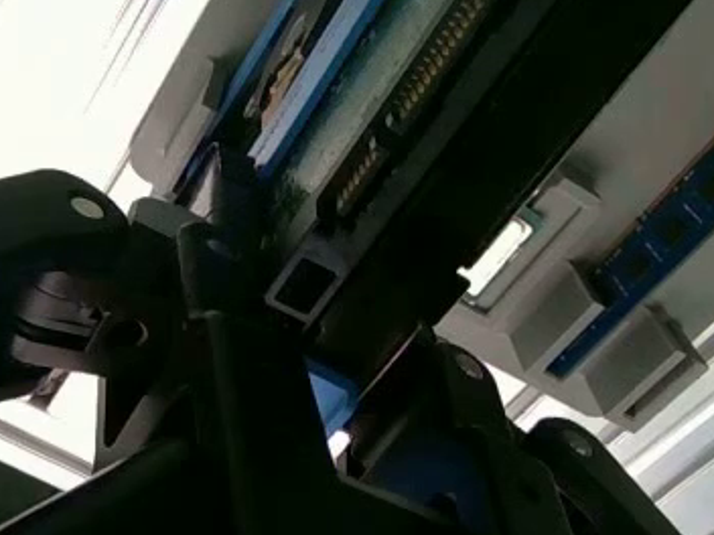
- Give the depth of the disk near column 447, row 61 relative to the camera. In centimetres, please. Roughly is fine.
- about 11 centimetres
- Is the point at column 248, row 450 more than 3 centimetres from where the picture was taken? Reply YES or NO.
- YES
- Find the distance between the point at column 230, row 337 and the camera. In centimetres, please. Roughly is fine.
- about 9 centimetres
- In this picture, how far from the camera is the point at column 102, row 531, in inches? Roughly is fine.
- about 3 inches
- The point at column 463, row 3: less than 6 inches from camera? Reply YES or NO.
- YES
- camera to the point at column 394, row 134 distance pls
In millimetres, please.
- about 110 millimetres
